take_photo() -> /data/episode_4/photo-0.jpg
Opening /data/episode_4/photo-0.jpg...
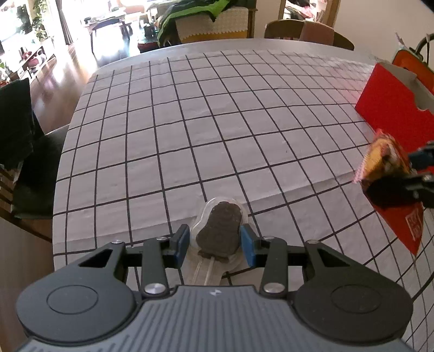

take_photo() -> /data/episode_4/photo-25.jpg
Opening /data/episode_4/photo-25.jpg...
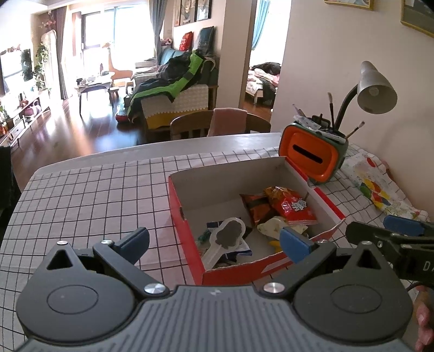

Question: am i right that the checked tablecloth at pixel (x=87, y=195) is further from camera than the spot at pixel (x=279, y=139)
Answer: nope

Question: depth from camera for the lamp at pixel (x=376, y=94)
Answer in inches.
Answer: 16.4

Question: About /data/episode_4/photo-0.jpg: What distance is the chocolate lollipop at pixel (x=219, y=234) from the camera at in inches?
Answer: 5.9

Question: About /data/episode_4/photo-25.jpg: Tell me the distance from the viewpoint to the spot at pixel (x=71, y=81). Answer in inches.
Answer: 128.1

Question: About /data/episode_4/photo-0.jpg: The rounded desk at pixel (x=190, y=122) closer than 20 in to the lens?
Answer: yep

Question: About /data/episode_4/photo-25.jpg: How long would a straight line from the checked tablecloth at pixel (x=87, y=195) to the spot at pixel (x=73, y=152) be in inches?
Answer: 80.6

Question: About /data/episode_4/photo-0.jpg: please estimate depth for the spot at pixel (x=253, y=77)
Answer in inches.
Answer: 12.3

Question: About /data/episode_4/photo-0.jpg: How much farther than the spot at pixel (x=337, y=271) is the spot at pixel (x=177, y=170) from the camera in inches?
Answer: 5.9

